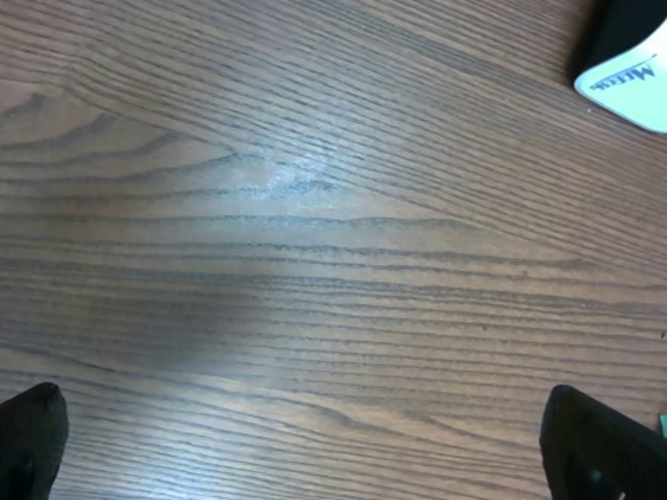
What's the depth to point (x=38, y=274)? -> Somewhere near 0.208 m.
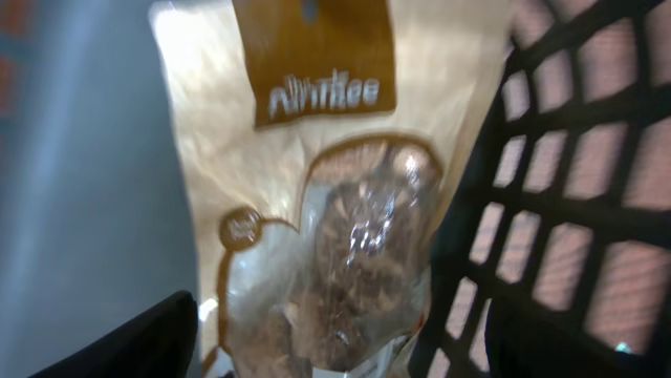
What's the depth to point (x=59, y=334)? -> Somewhere near 0.187 m.
